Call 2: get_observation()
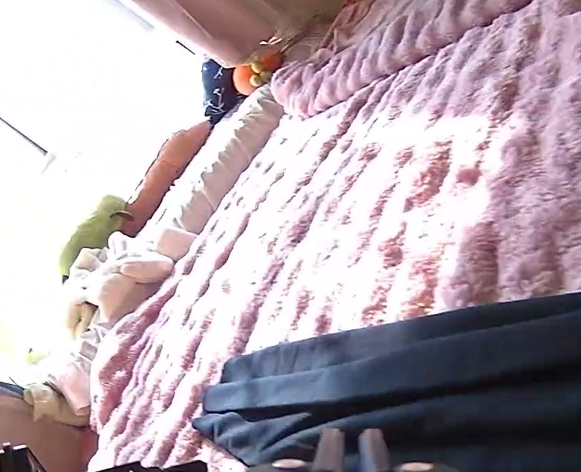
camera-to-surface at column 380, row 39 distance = 998 mm
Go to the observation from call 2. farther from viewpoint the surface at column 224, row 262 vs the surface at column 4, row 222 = the surface at column 4, row 222
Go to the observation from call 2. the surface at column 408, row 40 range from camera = 888 mm
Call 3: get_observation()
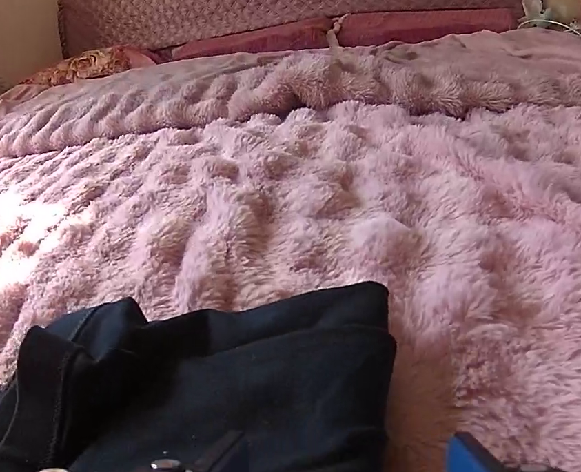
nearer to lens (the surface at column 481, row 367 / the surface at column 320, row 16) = the surface at column 481, row 367
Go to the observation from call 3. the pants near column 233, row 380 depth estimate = 212 mm
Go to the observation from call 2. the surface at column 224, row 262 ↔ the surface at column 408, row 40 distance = 532 mm
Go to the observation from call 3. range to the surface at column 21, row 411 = 205 mm
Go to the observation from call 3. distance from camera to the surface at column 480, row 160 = 419 mm
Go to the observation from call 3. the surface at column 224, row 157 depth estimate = 587 mm
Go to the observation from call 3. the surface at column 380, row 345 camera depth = 207 mm
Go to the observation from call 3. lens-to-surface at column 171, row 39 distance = 1951 mm
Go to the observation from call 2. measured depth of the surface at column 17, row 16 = 2070 mm
